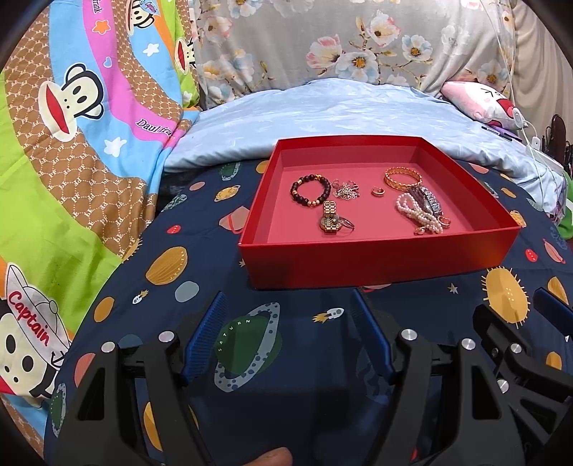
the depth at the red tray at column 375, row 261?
about 140 mm

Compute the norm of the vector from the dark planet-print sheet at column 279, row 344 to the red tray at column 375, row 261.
about 86 mm

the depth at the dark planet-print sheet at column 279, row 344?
about 135 mm

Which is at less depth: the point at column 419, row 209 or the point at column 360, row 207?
the point at column 419, row 209

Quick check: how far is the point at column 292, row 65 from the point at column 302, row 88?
about 147 mm

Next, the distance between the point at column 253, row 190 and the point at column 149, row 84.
about 590 mm

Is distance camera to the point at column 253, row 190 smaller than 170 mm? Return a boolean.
false

